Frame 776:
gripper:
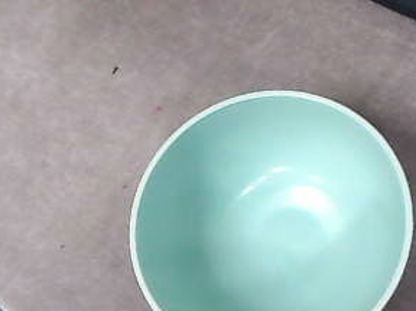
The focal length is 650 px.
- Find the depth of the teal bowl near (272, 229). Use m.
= 0.329
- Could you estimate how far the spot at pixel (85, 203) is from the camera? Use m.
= 0.373
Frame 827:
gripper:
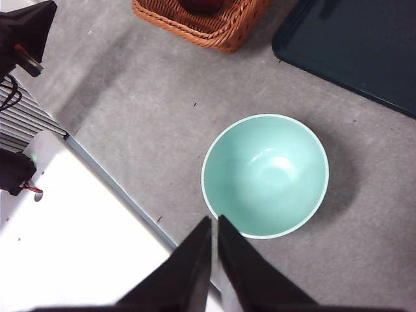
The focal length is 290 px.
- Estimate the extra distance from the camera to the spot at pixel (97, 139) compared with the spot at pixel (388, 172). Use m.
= 0.171
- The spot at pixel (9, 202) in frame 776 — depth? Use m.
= 0.391
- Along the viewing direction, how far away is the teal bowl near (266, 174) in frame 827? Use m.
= 0.327
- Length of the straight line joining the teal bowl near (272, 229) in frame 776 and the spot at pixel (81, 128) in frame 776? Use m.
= 0.137
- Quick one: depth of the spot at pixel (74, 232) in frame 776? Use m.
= 0.368
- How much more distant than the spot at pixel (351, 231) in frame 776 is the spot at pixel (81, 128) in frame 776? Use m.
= 0.081
